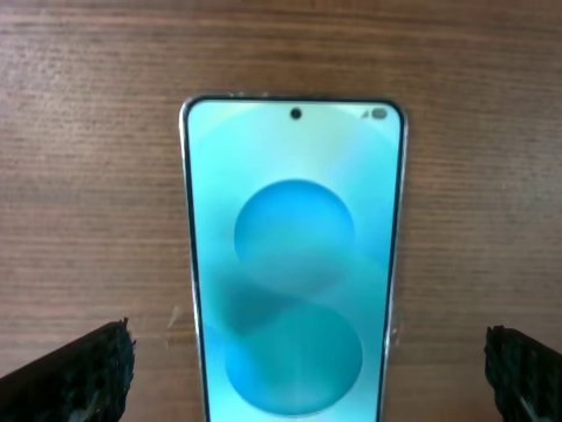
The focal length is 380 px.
Question: i need the depth for the surface at x=499, y=161
In mm, please. Roughly is fine. Spell it out.
Answer: one hundred thirty-one millimetres

Question: i need the depth for the surface at x=461, y=22
In mm, please. Roughly is fine. Spell it out.
Answer: one hundred eighteen millimetres

Question: i need the depth for the cyan-teal screen at pixel x=292, y=258
In mm, please. Roughly is fine. Spell it out.
Answer: one hundred thirty-one millimetres

